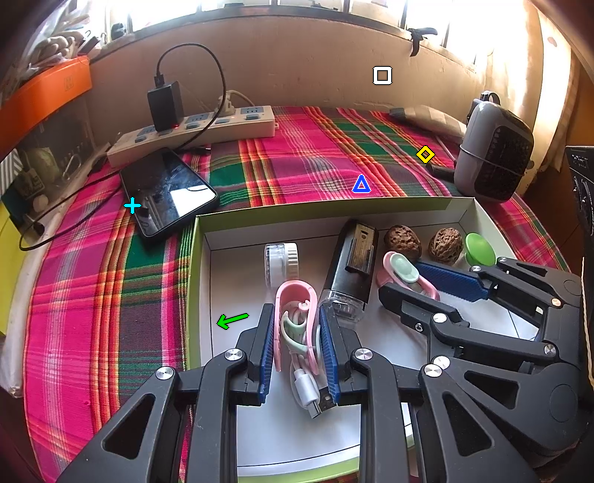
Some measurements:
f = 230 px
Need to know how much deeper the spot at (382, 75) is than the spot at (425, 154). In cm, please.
6.9 cm
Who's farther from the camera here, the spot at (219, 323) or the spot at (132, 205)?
The spot at (132, 205)
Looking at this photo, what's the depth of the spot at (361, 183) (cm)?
21.8 cm
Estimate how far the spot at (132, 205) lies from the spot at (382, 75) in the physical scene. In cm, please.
52.1 cm
